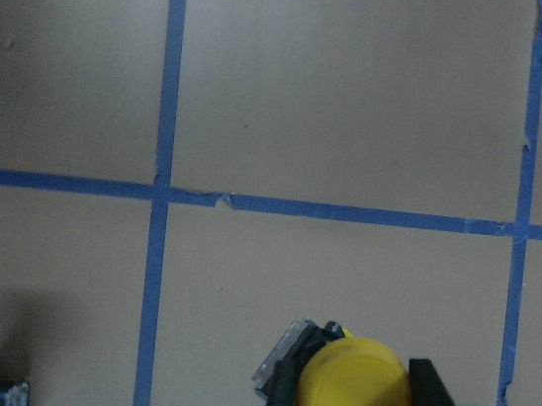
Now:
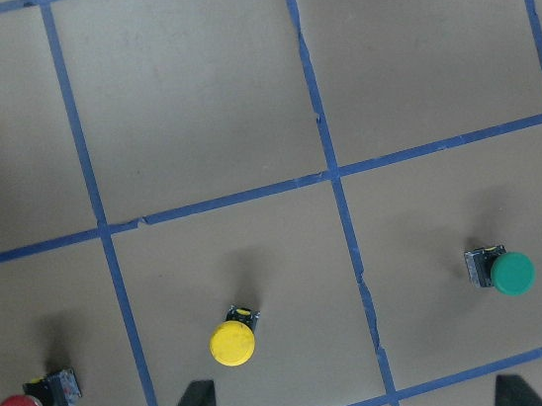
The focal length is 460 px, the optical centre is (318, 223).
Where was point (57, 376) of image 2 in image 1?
[6, 395]
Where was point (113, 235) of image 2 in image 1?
[172, 205]
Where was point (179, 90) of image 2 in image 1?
[349, 30]
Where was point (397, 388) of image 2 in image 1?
out of view
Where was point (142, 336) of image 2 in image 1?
[160, 372]
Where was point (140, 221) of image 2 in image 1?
[222, 199]
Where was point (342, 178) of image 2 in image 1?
[529, 241]
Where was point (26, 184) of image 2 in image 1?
[67, 78]
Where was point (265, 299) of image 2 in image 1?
hidden
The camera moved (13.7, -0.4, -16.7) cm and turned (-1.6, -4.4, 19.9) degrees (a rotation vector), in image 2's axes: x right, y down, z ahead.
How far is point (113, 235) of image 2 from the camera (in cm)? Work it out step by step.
Match in image 1: (172, 205)
Lens distortion: small
With the camera's turn undone = (172, 205) rotated by (1.6, 4.4, -19.9) degrees = (210, 237)
Parallax in x = 210 - 113 = 97 px
Pixels from centre = 210 - 318 = -108 px
Depth = (focal length × move right - pixels from centre × move ahead) / parallax = (460 × 13.7 - (-108) × (-16.7)) / 97 = (6302 - 1803.6) / 97 = 4498.4 / 97 = 46.4 cm
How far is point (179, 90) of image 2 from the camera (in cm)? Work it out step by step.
Match in image 1: (349, 30)
Lens distortion: small
With the camera's turn undone = (349, 30) rotated by (1.6, 4.4, -19.9) degrees = (314, 9)
Parallax in x = 314 - 179 = 135 px
Pixels from centre = 314 - 318 = -4 px
Depth = (focal length × move right - pixels from centre × move ahead) / parallax = (460 × 13.7 - (-4) × (-16.7)) / 135 = (6302 - 66.8) / 135 = 6235.2 / 135 = 46.2 cm
